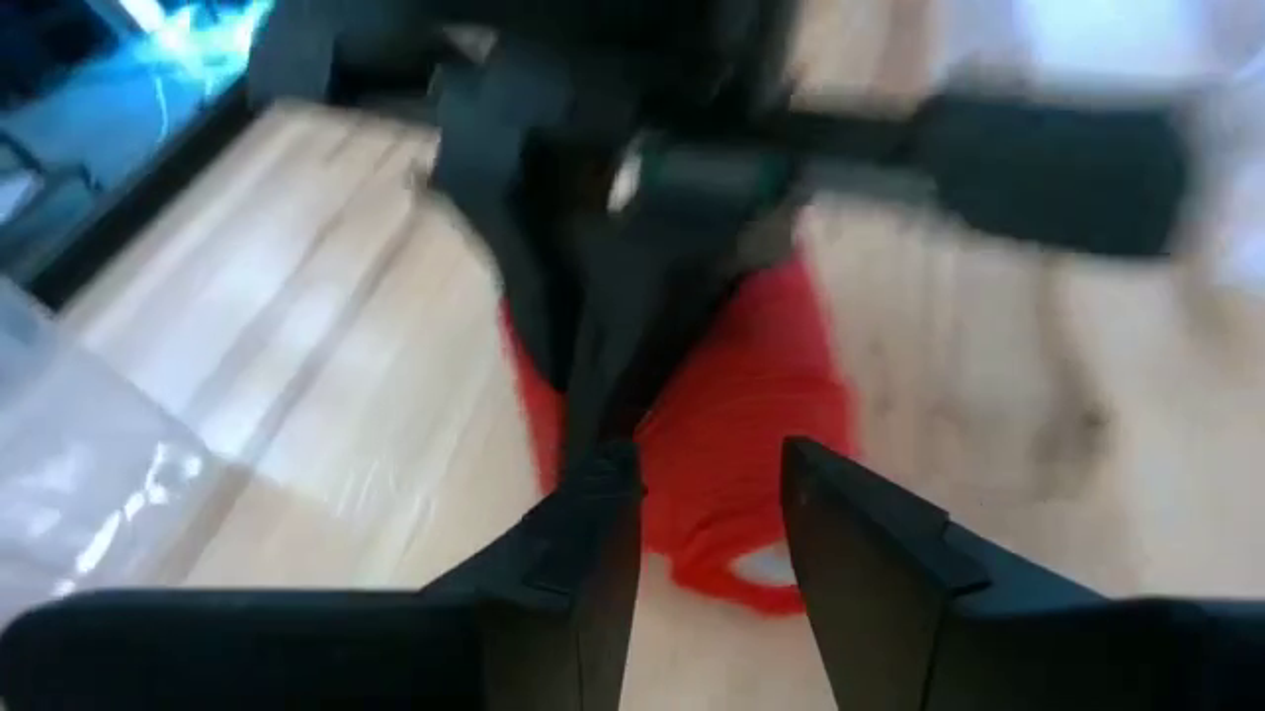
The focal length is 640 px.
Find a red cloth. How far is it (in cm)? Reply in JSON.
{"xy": [754, 394], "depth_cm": 14.0}
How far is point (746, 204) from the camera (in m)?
0.111
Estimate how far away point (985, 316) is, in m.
0.185
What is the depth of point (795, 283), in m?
0.158
